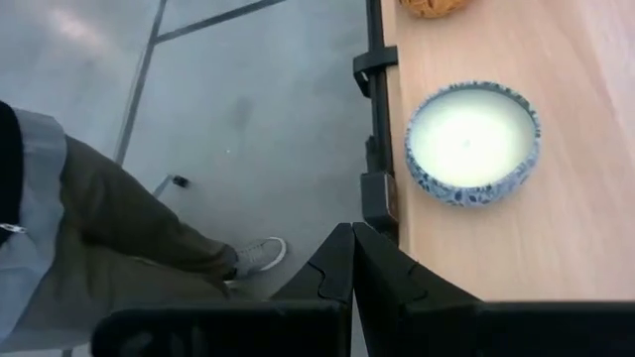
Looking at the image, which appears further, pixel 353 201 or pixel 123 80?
pixel 123 80

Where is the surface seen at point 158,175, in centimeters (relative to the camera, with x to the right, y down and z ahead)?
(-77.7, -2.7, 154.6)

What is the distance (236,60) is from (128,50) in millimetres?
928

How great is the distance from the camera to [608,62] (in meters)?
0.17

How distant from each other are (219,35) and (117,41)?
88.9 cm

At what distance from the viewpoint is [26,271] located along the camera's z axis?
0.50m

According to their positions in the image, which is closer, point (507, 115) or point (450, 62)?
point (507, 115)

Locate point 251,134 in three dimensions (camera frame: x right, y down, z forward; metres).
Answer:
(-0.299, -0.206, 1.427)

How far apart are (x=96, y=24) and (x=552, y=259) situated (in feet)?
9.88

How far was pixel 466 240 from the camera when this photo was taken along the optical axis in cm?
16.7

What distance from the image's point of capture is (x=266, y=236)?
1229 mm

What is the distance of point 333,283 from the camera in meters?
0.07

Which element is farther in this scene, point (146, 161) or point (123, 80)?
point (123, 80)

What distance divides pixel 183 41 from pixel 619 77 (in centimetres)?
209.1

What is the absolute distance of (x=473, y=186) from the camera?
0.14m

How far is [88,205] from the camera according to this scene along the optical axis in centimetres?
60.5

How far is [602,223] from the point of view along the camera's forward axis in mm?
147

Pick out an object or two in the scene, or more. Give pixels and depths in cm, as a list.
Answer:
- person (149, 228): 76.0 cm
